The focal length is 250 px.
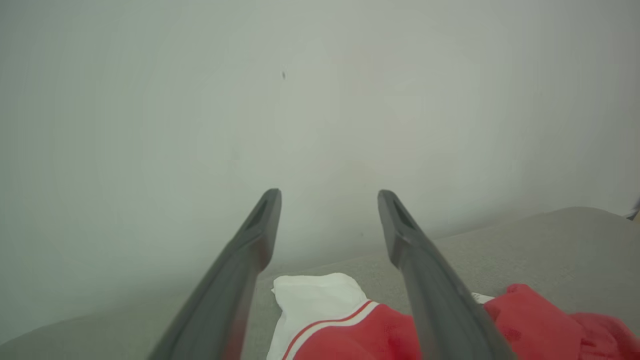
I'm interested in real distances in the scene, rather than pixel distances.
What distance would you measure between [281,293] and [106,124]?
1.082 feet

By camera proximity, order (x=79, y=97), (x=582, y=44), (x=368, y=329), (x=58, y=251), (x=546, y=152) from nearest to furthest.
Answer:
(x=368, y=329) → (x=79, y=97) → (x=58, y=251) → (x=582, y=44) → (x=546, y=152)

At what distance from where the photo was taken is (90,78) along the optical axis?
0.984 ft

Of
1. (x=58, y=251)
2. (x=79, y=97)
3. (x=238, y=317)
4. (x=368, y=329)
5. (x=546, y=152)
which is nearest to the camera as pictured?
(x=238, y=317)

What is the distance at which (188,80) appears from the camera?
1.085ft

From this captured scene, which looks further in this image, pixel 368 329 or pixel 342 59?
pixel 342 59

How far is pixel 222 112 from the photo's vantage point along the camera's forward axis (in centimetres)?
35.7

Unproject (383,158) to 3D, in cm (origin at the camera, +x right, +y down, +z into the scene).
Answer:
(12.0, -2.6, 45.9)

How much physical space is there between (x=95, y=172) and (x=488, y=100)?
68.4cm

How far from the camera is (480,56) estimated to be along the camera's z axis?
43.2 centimetres

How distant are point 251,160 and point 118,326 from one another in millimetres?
267

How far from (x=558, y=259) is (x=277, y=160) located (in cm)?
48.8

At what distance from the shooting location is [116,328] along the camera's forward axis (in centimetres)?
27.4

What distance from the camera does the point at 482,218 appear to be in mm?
604

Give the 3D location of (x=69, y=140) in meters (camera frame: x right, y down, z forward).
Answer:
(-0.342, -0.043, 0.320)

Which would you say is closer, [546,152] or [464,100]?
[464,100]

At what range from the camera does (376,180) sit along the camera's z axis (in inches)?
18.68

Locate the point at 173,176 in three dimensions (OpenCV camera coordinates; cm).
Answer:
(-22.6, 0.7, 37.4)

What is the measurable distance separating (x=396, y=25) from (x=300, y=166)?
26.9 centimetres

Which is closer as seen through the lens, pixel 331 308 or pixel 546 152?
pixel 331 308

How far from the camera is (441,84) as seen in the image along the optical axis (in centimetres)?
43.2

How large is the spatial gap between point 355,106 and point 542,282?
0.378 metres

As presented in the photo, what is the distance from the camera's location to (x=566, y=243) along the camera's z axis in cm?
42.3
